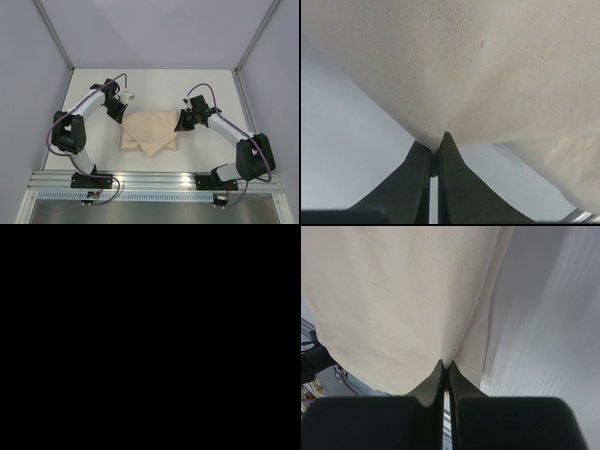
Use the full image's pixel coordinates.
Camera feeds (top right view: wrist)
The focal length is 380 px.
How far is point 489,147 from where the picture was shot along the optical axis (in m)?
0.263

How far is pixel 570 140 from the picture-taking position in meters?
0.189

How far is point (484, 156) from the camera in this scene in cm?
26.6

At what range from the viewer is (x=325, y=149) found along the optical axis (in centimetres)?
22.4

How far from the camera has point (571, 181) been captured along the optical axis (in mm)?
205

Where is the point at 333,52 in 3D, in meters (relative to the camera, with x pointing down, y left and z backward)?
(-0.023, 0.044, -0.140)

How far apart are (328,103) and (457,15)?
4.07 inches

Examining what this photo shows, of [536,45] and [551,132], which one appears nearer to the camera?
[536,45]

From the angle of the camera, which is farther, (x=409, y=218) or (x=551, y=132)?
(x=551, y=132)

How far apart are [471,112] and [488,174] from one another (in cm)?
12.8

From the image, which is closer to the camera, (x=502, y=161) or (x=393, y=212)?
(x=393, y=212)

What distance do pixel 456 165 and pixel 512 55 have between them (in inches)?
2.52

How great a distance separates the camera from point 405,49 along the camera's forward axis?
0.138m

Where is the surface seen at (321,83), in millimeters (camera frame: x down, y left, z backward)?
(-15, 68, -198)

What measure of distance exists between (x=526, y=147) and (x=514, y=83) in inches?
1.51

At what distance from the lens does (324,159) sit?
22.7 cm

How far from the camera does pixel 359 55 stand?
0.458 feet
